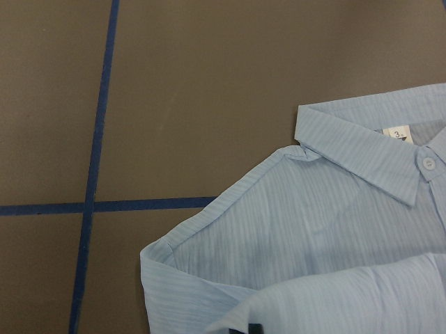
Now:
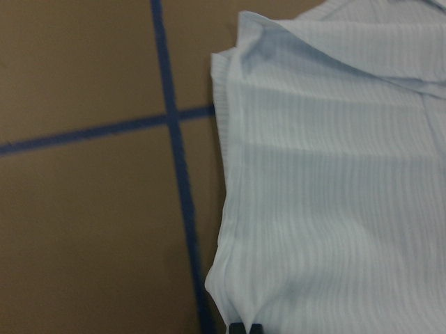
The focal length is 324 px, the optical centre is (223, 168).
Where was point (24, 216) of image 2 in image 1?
out of view
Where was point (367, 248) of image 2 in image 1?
out of view
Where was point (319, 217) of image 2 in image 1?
out of view
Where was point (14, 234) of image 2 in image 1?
out of view
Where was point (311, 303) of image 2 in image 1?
out of view
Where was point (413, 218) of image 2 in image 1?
out of view
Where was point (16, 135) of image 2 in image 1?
out of view
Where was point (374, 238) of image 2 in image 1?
out of view
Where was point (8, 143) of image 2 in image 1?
out of view
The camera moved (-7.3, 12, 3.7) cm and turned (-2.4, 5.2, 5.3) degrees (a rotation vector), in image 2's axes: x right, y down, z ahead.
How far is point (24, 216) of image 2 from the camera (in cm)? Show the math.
Match in image 1: out of view, so can't triangulate
Estimated depth ≈ 22.1 cm
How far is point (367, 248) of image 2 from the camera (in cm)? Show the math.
Match in image 1: out of view, so can't triangulate
Estimated depth ≈ 21.2 cm
